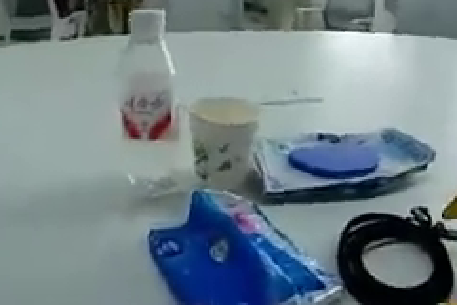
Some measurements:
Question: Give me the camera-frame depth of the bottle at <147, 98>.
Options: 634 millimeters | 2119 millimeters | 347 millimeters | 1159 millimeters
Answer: 347 millimeters

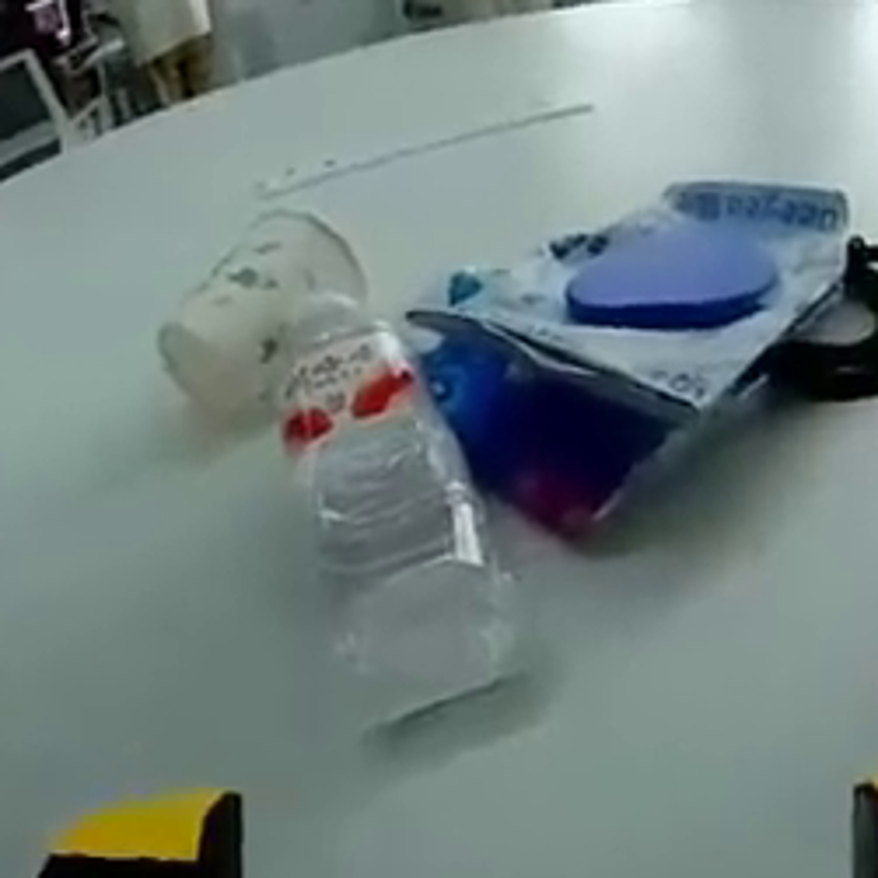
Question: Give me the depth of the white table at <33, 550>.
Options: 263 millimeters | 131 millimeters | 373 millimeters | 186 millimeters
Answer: 263 millimeters

